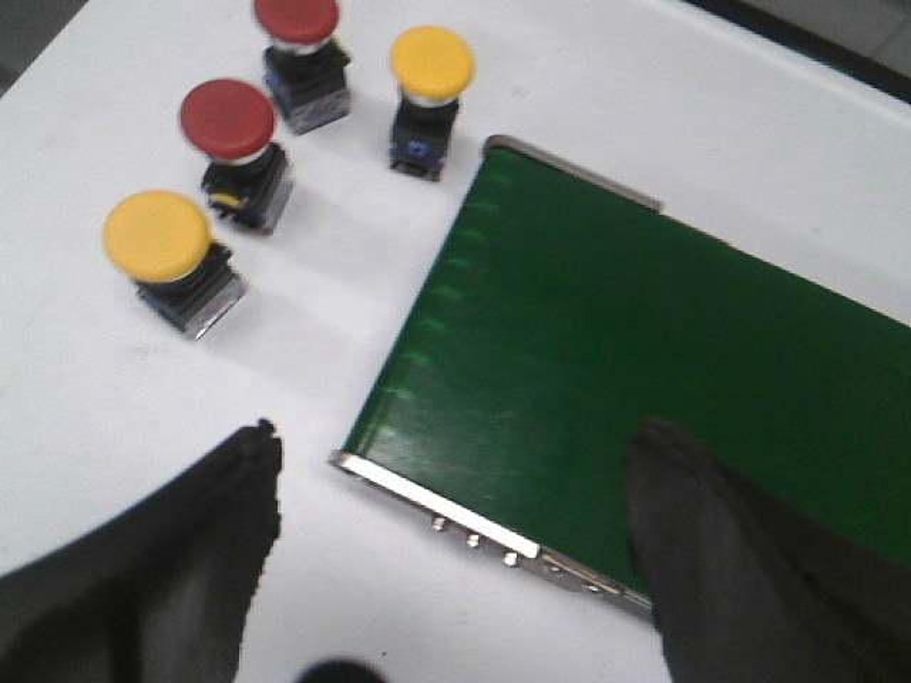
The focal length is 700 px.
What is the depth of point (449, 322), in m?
0.274
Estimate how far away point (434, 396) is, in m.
0.263
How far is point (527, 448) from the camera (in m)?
0.261
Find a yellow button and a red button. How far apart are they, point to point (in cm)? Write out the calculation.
Yellow button: at (157, 231), depth ≈ 26.4 cm
Red button: at (225, 114), depth ≈ 28.6 cm
Offset in the image plane ≈ 5.3 cm
Depth offset = 28.6 - 26.4 = 2.2 cm
Straight-line distance = √(offset in the image plane² + depth offset²) = √(5.3² + 2.2²) = 5.7 cm
